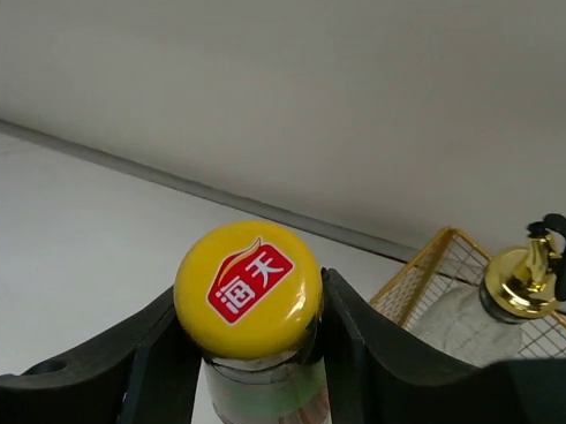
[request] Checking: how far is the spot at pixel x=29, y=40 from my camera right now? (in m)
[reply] 0.539
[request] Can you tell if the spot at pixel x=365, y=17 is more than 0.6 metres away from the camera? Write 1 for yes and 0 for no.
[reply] 0
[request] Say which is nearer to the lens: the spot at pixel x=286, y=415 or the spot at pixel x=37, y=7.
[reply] spot at pixel x=286, y=415
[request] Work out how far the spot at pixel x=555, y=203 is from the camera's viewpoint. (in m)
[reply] 0.433
